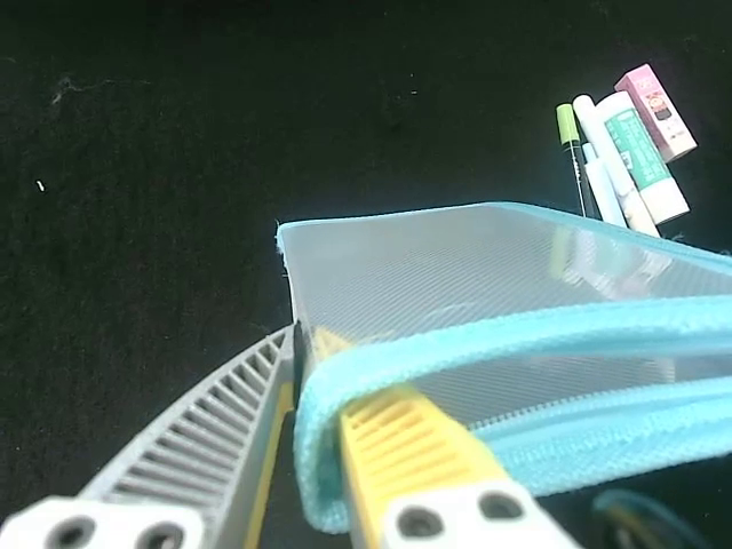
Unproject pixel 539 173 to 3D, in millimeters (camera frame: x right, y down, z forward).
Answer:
(113, -57, 316)

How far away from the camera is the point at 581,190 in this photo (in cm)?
30.3

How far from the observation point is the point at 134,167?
313mm

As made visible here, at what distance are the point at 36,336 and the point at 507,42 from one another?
1.091 ft

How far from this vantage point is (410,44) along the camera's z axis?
0.335 meters

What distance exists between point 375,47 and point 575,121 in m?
0.132

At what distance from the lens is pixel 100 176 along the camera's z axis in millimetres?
312

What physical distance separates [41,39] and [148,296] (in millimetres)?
187

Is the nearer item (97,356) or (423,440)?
(423,440)

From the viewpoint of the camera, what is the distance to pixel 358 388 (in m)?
0.104

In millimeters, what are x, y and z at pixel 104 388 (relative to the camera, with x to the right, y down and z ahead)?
(-134, 65, 281)

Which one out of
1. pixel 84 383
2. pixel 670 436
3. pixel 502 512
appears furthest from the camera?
pixel 84 383

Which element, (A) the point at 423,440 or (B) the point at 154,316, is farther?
(B) the point at 154,316

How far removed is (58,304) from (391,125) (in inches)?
8.63

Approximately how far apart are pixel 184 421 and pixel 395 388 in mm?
42

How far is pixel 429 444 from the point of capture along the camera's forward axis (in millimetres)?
91

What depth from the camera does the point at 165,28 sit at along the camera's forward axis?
33.4cm

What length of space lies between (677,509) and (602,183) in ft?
0.577

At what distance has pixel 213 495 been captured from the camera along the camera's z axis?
8.1 cm

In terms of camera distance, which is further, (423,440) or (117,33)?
(117,33)

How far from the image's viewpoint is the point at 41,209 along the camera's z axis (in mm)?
306

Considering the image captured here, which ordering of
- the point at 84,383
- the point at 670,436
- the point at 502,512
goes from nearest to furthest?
the point at 502,512 < the point at 670,436 < the point at 84,383

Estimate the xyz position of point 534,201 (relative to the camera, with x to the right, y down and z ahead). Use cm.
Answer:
(10.9, -4.0, 31.2)
